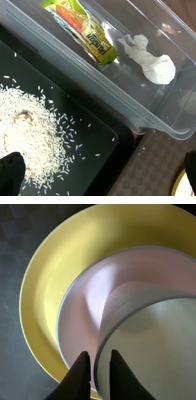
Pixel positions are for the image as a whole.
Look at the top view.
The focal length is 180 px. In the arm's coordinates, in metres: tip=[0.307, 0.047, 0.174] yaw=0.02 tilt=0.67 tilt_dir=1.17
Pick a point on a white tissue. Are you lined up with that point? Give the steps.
White tissue: at (151, 60)
Where the gripper would land, going straight down: (65, 137)
Error right in the image ≈ 0.125 m
Error up in the image ≈ 0.123 m
Image right, in the arm's axes = (cos(yaw), sin(yaw)) = (cos(0.02), sin(0.02)) = (1.000, 0.020)
Image up, in the arm's axes = (-sin(yaw), cos(yaw)) = (-0.020, 1.000)
Move = error right × image right + error up × image up = 0.125 × (1.000, 0.020) + 0.123 × (-0.020, 1.000) = (0.123, 0.126) m
New position = tip + move = (0.307, 0.047) + (0.123, 0.126) = (0.430, 0.173) m
Distance to move = √(0.123² + 0.126²) = 0.176 m
Lined up (within 0.02 m)? 0.176 ≥ 0.02, so no
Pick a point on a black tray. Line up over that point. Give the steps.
Black tray: at (91, 135)
Where the gripper would land, going straight down: (65, 137)
Error right in the image ≈ 0.040 m
Error up in the image ≈ 0.002 m
Image right, in the arm's axes = (cos(yaw), sin(yaw)) = (cos(0.02), sin(0.02)) = (1.000, 0.020)
Image up, in the arm's axes = (-sin(yaw), cos(yaw)) = (-0.020, 1.000)
Move = error right × image right + error up × image up = 0.040 × (1.000, 0.020) + 0.002 × (-0.020, 1.000) = (0.040, 0.003) m
New position = tip + move = (0.307, 0.047) + (0.040, 0.003) = (0.347, 0.050) m
Distance to move = √(0.040² + 0.003²) = 0.040 m
Lined up to begin with (within 0.02 m)? 0.040 ≥ 0.02, so no
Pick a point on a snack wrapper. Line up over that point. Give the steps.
Snack wrapper: at (83, 33)
Where the gripper would land, going straight down: (65, 137)
Error right in the image ≈ 0.019 m
Error up in the image ≈ 0.162 m
Image right, in the arm's axes = (cos(yaw), sin(yaw)) = (cos(0.02), sin(0.02)) = (1.000, 0.020)
Image up, in the arm's axes = (-sin(yaw), cos(yaw)) = (-0.020, 1.000)
Move = error right × image right + error up × image up = 0.019 × (1.000, 0.020) + 0.162 × (-0.020, 1.000) = (0.016, 0.162) m
New position = tip + move = (0.307, 0.047) + (0.016, 0.162) = (0.323, 0.209) m
Distance to move = √(0.016² + 0.162²) = 0.163 m
Lined up to begin with (within 0.02 m)? 0.163 ≥ 0.02, so no
